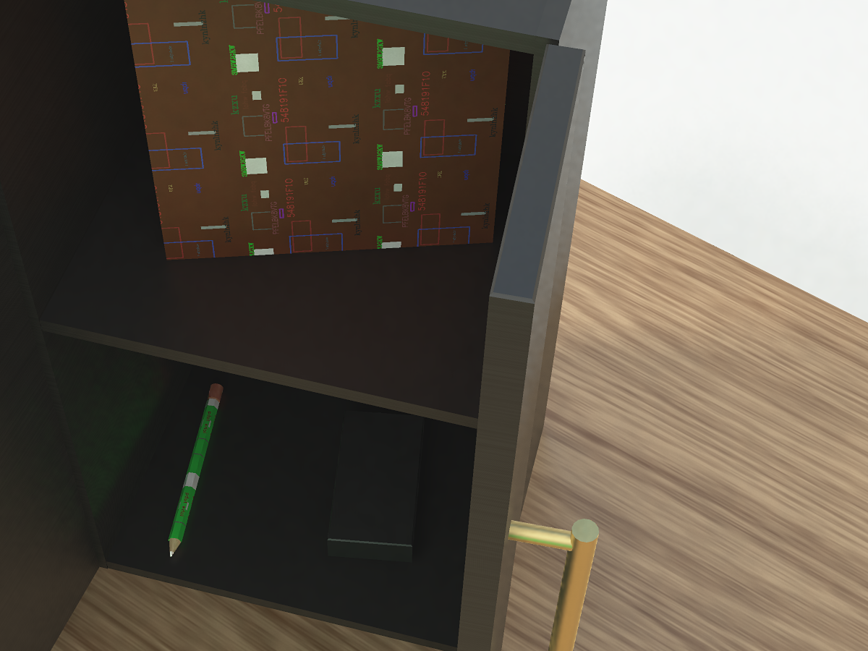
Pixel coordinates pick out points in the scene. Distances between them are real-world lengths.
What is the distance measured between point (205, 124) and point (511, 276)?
11.20 inches

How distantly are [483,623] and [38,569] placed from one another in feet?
1.093

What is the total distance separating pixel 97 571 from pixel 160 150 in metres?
0.335

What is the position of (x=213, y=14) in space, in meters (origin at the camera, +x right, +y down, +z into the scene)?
(-0.095, -0.134, 0.659)

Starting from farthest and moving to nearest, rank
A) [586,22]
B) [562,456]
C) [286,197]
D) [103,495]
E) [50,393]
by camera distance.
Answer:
[562,456] > [103,495] > [50,393] > [286,197] > [586,22]

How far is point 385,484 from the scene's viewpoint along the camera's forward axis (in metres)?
0.957

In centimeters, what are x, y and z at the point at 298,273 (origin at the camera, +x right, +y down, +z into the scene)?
(-6.9, -2.7, 77.8)

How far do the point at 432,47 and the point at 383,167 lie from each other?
0.078 m

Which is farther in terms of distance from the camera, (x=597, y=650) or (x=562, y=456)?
(x=562, y=456)

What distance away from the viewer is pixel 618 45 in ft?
7.559

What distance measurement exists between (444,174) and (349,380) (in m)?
0.112

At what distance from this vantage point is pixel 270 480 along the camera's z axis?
980 mm

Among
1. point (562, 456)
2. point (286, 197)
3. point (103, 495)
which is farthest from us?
point (562, 456)

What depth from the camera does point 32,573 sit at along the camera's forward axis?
2.784 feet

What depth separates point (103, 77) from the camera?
0.769 metres

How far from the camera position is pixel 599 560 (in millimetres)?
961

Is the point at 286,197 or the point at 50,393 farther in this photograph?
the point at 50,393

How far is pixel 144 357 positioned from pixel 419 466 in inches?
7.27

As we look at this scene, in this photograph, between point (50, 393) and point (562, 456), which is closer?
point (50, 393)

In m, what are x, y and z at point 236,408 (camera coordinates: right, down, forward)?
(-0.131, 0.055, 1.015)

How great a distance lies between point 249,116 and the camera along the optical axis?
0.708 metres

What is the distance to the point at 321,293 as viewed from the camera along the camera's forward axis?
77.0 cm

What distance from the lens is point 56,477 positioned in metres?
0.841
